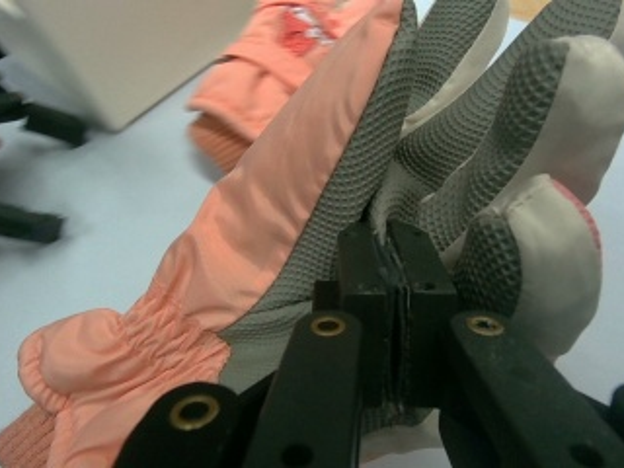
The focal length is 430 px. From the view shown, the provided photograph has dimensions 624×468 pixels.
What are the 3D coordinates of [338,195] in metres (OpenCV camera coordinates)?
(0.007, -0.010, 0.113)

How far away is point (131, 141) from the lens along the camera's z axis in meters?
0.34

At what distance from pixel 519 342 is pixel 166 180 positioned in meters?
0.28

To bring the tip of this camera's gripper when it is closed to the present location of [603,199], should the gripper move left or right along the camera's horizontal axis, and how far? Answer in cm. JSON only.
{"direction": "right", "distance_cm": 14.8}

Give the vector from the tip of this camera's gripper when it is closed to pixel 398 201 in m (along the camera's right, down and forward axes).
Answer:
(0.009, -0.016, 0.012)

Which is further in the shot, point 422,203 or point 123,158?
point 123,158

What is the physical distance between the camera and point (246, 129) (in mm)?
264

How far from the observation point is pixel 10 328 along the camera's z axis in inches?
10.32

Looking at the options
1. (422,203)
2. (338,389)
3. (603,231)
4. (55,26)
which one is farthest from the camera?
(55,26)

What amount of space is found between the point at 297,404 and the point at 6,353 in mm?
267

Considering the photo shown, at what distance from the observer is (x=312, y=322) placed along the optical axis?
7.2cm

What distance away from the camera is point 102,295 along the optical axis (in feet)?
0.86

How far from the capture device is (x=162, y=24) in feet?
1.08

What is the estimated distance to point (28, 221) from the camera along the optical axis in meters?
0.27

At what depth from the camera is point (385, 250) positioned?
0.10 m

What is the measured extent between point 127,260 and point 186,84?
170 millimetres

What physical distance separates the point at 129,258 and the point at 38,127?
5.52 inches

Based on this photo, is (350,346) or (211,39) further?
(211,39)

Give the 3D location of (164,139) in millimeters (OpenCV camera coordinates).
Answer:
(-112, -72, 333)

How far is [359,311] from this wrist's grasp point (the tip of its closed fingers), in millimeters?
37

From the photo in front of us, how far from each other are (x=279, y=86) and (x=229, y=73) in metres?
0.03

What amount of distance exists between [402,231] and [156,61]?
1.020 feet

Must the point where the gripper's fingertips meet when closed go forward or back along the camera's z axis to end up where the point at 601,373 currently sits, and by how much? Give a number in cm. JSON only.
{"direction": "forward", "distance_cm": 6.8}

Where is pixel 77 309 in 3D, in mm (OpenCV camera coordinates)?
(-139, 45, 261)

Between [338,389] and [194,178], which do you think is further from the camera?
[194,178]

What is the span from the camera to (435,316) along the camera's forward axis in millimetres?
75

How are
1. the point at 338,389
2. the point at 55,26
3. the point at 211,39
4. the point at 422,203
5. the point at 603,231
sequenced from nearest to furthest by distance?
the point at 338,389
the point at 422,203
the point at 603,231
the point at 55,26
the point at 211,39
